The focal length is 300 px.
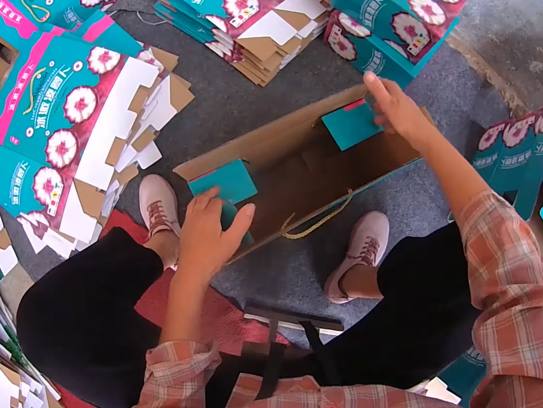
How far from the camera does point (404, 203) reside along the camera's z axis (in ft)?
2.471

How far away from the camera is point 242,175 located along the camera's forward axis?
487 millimetres

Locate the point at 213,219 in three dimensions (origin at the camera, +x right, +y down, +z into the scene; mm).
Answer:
(-75, 19, 382)

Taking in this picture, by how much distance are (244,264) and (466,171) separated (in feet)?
1.825

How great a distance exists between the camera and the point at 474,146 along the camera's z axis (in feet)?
2.603

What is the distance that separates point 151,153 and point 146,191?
0.315 feet

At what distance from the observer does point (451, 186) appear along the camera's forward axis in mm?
297

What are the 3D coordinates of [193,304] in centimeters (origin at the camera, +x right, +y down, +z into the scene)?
(-9.3, 11.9, 33.6)

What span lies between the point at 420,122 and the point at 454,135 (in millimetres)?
604

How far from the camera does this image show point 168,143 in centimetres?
75.3

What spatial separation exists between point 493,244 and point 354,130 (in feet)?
0.974

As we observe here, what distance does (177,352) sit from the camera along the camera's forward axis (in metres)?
0.305

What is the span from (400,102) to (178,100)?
22.11 inches

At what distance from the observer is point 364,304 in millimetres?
715

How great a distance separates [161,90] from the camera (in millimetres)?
688

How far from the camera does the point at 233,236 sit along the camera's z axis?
0.372 metres

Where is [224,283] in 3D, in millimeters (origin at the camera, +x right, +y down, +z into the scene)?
(-115, 196, 715)

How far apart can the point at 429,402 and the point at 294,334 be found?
51.2 centimetres
